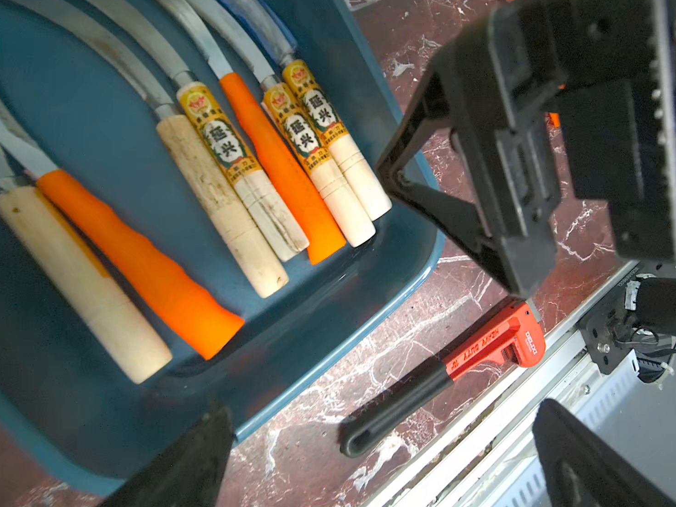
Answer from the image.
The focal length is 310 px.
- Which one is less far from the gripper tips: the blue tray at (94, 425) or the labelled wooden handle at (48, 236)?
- The blue tray
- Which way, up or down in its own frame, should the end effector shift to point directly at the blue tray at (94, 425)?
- Down
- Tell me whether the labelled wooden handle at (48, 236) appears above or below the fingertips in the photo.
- Above
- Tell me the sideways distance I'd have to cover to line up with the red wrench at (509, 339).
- 122mm right
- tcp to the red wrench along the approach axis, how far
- Around 162mm
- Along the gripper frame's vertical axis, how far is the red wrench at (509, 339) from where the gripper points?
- 128mm down
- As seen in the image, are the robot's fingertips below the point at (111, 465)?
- No
